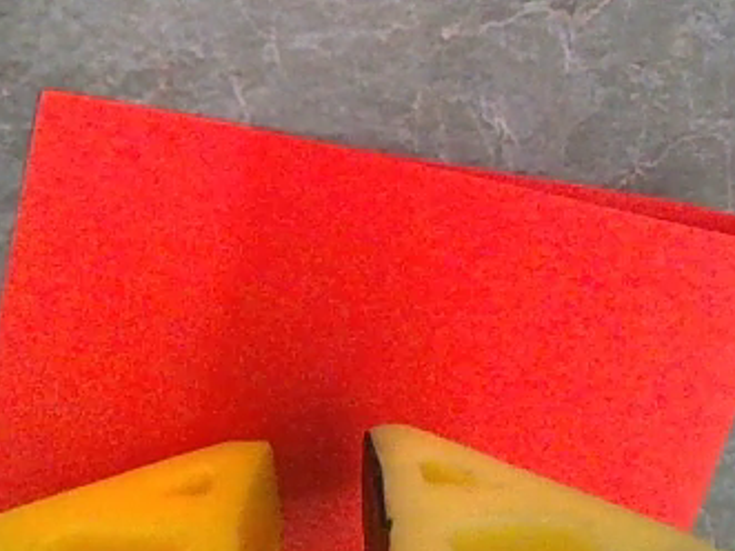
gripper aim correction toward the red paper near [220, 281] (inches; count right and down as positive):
-0.3, -1.0
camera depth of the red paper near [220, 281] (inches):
3.3
